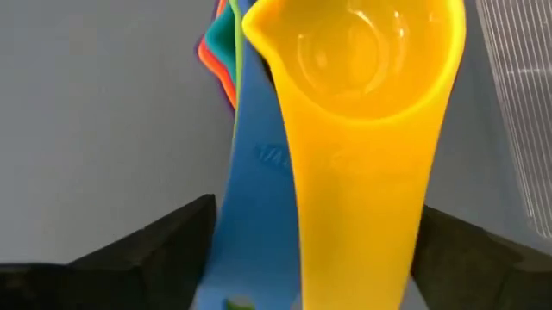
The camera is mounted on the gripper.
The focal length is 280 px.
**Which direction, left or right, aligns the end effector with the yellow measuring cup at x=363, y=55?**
right

